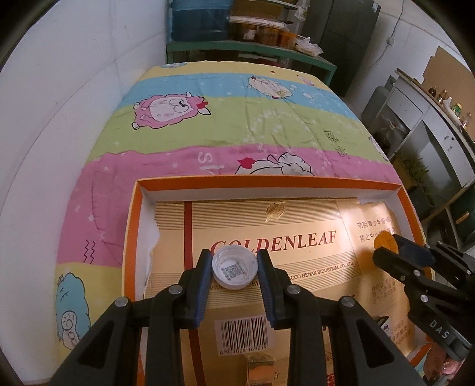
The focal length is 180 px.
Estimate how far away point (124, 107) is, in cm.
22.9
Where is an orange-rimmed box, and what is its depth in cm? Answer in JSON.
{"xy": [267, 180], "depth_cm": 14.1}
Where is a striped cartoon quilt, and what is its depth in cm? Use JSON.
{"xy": [207, 133], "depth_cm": 20.3}
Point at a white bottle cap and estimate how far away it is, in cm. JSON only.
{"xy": [234, 272], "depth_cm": 11.9}
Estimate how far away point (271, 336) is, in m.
0.104
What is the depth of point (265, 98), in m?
0.269
